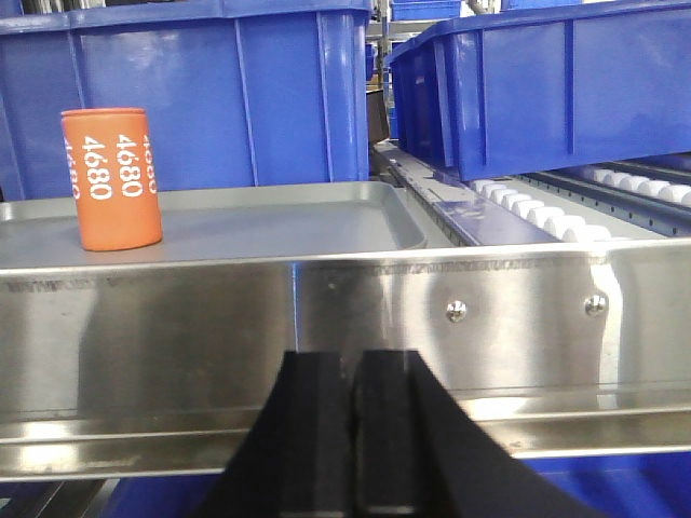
Before I go further, how long is the orange capacitor? (in millimeters)
85 mm
I'd like the distance from the camera to the orange capacitor. (in millimeters)
317 mm
